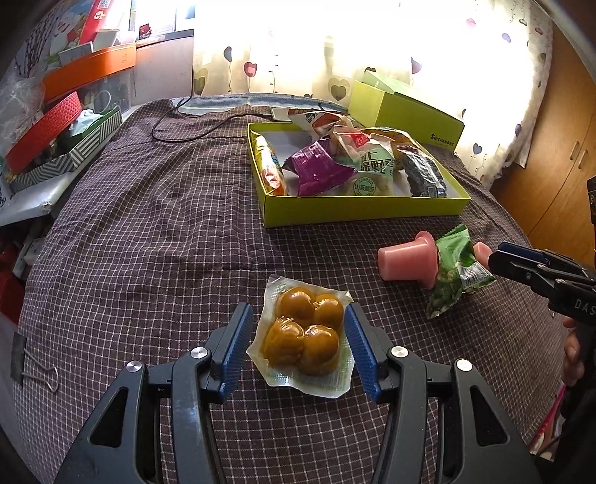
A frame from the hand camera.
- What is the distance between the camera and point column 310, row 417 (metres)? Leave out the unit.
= 0.105
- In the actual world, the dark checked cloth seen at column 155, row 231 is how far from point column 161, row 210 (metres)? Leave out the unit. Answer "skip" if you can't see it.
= 0.025
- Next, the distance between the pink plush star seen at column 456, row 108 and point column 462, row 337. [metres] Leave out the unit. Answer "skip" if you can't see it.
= skip
